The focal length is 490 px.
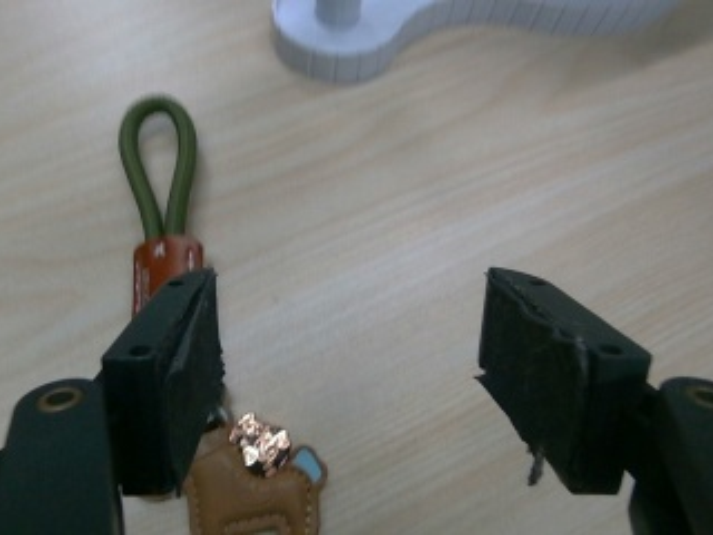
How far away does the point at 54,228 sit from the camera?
17.1 centimetres

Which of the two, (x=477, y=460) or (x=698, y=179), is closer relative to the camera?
(x=477, y=460)

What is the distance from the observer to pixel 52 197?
0.176 meters

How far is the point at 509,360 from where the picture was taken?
9.3cm

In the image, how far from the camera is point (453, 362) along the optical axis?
16.3 centimetres

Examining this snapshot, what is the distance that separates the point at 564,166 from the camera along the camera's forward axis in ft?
0.653

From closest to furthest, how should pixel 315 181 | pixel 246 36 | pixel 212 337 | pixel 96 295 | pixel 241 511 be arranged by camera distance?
pixel 212 337 < pixel 241 511 < pixel 96 295 < pixel 315 181 < pixel 246 36

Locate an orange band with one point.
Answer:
[163, 261]

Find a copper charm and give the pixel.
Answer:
(257, 469)

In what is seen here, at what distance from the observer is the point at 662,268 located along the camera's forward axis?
0.183 meters

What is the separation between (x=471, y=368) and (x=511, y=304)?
0.249 feet

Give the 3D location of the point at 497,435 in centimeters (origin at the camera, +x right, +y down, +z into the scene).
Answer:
(4.3, 5.2, 15.4)

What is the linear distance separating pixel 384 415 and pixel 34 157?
0.168 m

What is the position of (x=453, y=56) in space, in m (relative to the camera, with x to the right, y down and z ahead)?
(0.043, -0.094, 0.220)

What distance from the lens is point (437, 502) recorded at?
0.475 ft

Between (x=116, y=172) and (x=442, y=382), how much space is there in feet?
0.476

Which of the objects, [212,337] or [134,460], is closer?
[134,460]

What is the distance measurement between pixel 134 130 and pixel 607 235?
0.184 m

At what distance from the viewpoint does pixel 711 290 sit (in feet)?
0.593
